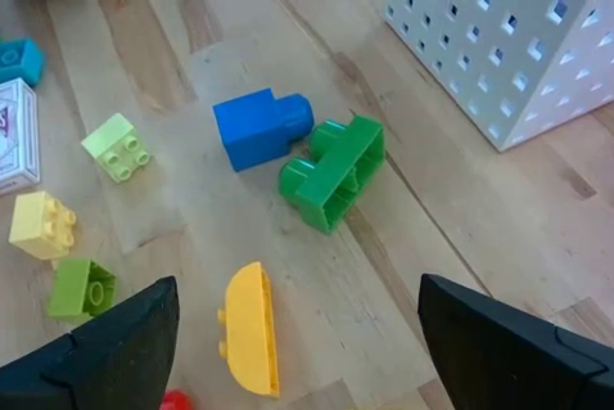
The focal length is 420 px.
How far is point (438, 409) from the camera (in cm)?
20.1
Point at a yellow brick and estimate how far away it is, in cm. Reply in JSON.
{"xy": [248, 328], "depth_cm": 20.0}
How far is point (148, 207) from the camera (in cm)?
27.6
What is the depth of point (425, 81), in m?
0.283
